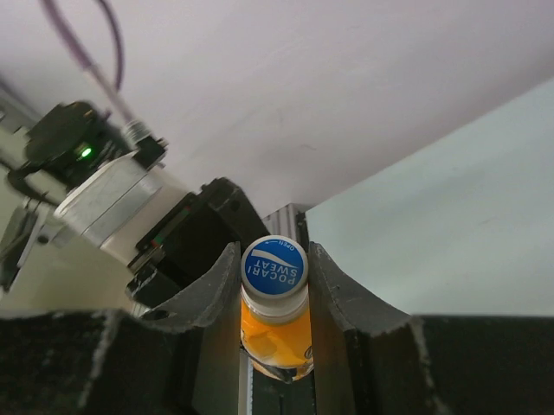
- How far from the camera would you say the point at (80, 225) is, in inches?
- Approximately 6.3 inches.
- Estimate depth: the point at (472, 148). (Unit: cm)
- Somewhere near 64.7 centimeters.
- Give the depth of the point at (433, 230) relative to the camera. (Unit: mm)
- Maybe 584 millimeters.
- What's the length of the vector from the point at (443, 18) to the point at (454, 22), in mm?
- The distance is about 23 millimeters.
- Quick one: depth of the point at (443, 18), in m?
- About 0.616 meters from the camera.
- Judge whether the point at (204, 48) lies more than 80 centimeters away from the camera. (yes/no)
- no
